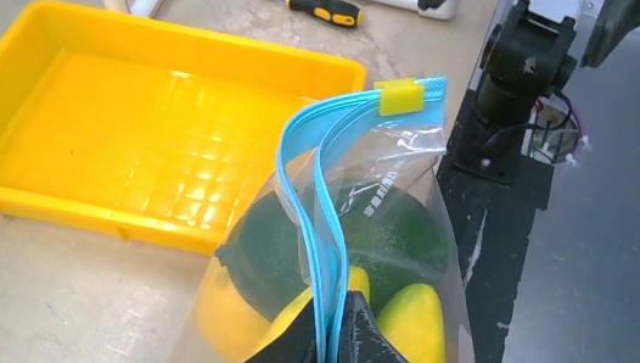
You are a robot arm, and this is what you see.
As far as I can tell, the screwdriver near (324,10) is 68.7cm from the camera.
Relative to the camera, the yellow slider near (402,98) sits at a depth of 16.3cm.
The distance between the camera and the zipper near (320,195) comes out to 14.1cm.
